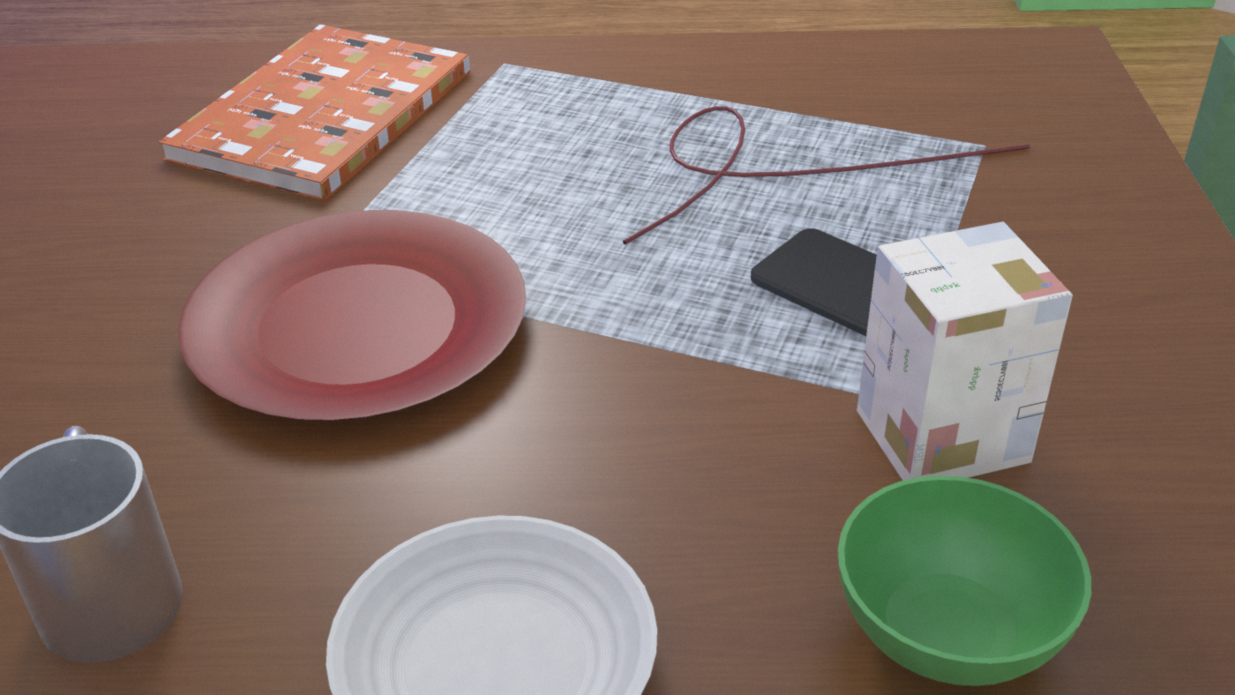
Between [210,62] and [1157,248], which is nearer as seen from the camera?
[1157,248]

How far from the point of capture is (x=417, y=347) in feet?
2.80

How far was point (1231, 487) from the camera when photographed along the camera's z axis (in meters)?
0.75

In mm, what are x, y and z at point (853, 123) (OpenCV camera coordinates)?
(188, -179, 1070)

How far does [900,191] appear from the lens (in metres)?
0.99

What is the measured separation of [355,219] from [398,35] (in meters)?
2.49

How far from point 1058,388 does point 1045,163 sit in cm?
26.5

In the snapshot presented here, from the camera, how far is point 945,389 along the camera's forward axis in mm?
708

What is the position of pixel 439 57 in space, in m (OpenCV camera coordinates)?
(-0.150, -0.244, 1.134)

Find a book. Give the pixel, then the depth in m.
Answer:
(317, 111), 1.066 m

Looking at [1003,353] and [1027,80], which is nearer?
[1003,353]

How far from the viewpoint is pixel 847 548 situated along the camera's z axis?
66.5 cm

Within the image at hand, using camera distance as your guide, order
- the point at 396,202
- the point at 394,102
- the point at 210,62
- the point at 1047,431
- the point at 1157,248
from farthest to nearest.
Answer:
the point at 210,62, the point at 394,102, the point at 396,202, the point at 1157,248, the point at 1047,431

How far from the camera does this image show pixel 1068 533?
66.0cm

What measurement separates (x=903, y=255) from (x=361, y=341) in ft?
1.14

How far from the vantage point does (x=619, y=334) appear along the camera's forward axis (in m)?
0.87

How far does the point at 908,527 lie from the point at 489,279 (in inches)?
13.25

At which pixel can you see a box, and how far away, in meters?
(960, 351), 0.693 meters

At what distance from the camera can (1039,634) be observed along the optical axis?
655mm
